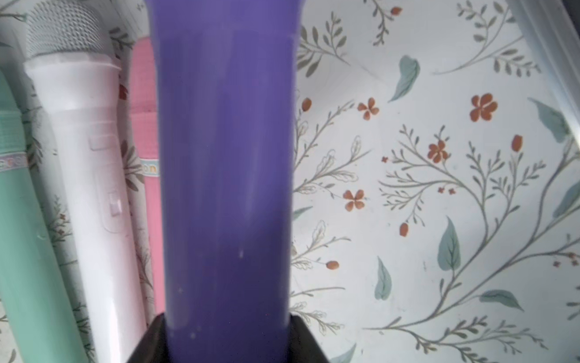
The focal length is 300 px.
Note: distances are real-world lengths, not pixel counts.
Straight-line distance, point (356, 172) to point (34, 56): 197 millimetres.
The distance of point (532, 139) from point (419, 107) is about 71 millimetres.
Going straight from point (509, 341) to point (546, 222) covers 75 millimetres.
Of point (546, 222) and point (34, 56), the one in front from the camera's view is point (34, 56).
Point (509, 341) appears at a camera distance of 231 millimetres.
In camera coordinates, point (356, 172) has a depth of 205 millimetres.
